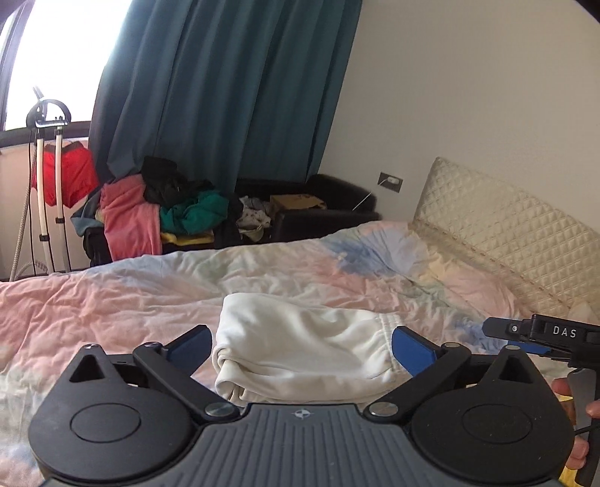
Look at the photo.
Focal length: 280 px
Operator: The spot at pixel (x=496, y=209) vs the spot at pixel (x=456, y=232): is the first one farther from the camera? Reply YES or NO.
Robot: NO
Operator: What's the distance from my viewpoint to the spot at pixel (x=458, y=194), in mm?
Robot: 1146
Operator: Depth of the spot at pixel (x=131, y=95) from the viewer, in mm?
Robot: 1100
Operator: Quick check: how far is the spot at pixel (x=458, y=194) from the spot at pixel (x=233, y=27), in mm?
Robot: 1594
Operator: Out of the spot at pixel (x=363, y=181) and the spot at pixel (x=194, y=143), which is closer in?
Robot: spot at pixel (x=194, y=143)
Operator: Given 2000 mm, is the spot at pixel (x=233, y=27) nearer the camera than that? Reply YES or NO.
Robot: YES
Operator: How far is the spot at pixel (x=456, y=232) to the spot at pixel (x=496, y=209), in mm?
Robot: 230
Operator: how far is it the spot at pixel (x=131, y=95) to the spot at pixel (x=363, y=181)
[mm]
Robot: 1505
